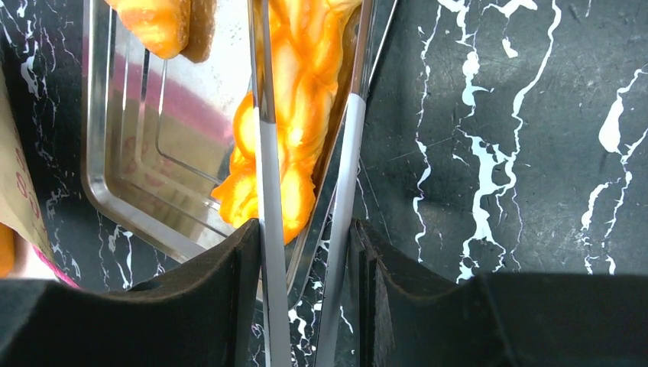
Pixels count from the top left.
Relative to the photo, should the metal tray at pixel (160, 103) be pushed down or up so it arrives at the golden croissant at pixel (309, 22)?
up

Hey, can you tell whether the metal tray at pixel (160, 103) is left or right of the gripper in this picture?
left

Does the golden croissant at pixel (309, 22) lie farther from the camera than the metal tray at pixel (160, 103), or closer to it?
closer

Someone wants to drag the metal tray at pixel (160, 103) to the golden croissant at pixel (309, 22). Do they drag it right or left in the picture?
right

